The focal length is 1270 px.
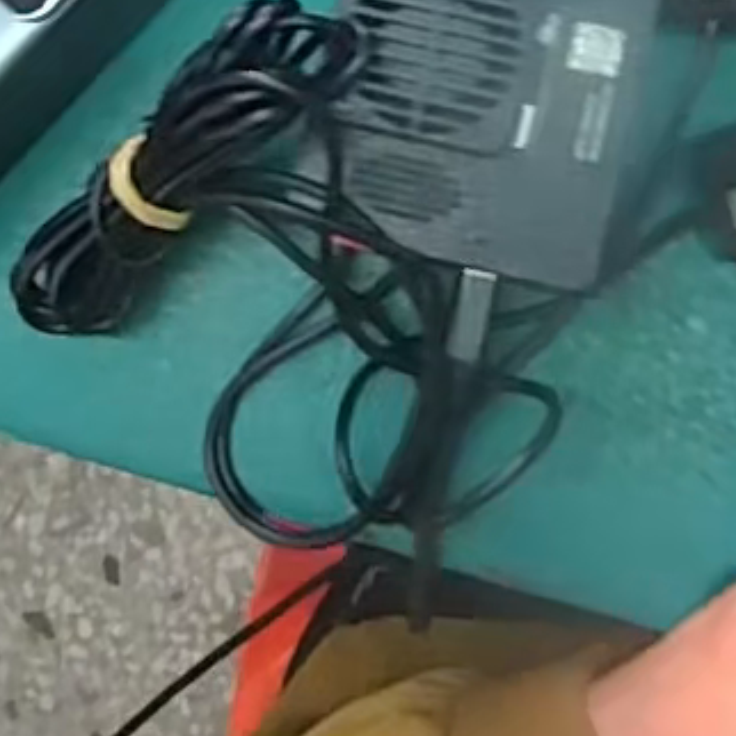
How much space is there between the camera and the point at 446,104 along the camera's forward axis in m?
0.27

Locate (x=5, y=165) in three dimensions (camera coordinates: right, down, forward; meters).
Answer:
(-0.097, -0.054, 0.333)

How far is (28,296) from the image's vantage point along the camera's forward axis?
31.3 centimetres

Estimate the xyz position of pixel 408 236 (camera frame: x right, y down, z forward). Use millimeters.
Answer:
(9, -29, 282)

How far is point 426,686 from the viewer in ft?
1.21

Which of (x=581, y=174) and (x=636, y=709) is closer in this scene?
(x=581, y=174)

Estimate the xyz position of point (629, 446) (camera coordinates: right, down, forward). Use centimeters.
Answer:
(6.5, 1.9, 32.5)

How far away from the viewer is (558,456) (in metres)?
0.33

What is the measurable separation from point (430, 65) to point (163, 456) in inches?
4.93

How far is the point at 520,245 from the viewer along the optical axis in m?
0.28

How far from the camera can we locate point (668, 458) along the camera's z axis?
324 millimetres

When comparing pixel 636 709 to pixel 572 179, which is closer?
pixel 572 179

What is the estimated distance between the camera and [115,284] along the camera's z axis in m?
0.31

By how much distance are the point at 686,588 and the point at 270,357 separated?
117mm

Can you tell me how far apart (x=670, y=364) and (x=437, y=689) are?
0.12 meters

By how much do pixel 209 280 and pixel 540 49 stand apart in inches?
4.16

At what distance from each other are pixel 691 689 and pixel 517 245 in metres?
0.11

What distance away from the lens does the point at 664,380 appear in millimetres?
323

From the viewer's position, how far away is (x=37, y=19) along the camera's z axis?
280 mm

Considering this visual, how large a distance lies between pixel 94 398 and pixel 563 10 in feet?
0.50
